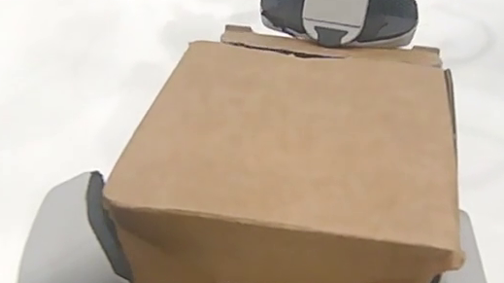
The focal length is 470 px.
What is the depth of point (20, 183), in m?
0.212
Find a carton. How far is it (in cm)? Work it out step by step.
Location: (307, 149)
Edges: (105, 199), (460, 239)
Apparent span = sqrt((460 - 105)^2 + (239 - 199)^2) = 357 px
True span ≈ 8.1 cm
Distance from the camera = focal length * true span / apparent span = 470 * 8.1 / 357 = 10.7 cm
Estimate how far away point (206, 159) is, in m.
0.116
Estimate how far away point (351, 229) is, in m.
0.102
